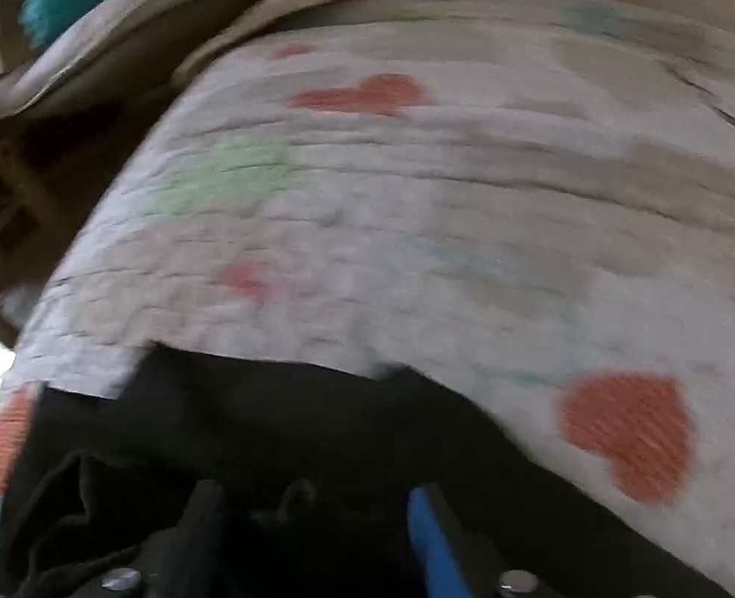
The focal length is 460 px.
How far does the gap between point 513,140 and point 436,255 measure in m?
0.08

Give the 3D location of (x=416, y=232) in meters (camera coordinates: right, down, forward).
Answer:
(0.024, -0.032, 0.221)

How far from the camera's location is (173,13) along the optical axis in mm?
412

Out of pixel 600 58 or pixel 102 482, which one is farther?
pixel 600 58

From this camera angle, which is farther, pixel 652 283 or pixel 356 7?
pixel 356 7

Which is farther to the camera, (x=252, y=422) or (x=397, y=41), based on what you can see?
(x=397, y=41)

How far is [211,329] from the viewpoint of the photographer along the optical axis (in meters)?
0.20

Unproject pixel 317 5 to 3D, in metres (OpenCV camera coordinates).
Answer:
(-0.041, -0.307, 0.401)

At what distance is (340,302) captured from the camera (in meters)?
0.20

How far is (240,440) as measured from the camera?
0.15 meters

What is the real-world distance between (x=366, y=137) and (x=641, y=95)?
0.20 metres

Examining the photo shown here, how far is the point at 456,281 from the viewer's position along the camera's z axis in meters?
0.20

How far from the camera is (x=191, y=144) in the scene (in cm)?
30.2

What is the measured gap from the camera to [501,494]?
0.14 metres

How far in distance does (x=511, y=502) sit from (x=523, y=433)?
1.26 inches

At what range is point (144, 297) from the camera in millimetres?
219

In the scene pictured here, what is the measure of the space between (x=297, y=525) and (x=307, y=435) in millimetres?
41

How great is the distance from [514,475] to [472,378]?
4.5cm

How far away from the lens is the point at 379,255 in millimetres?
216

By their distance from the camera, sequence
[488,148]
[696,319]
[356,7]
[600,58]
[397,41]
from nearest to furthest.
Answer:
[696,319]
[488,148]
[600,58]
[397,41]
[356,7]

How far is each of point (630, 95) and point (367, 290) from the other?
0.24 meters

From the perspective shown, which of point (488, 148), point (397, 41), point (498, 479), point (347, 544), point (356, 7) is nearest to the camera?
point (347, 544)

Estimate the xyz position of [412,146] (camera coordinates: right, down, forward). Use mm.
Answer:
(26, -86, 248)
